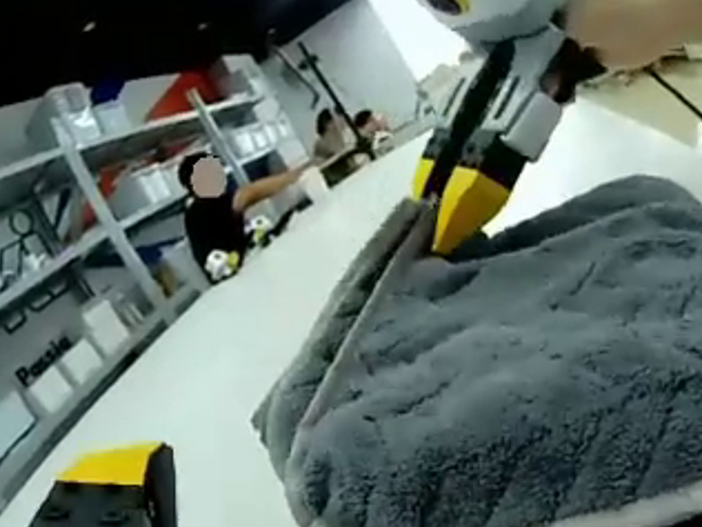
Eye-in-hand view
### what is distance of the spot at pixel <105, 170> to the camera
3.25 m

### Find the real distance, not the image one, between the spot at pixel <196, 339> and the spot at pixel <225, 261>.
0.54 m

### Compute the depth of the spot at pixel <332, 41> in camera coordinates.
5.88 m

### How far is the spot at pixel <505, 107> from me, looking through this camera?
0.21 m

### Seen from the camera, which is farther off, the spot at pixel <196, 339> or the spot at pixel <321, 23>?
The spot at pixel <321, 23>

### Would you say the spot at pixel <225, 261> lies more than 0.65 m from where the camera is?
Yes

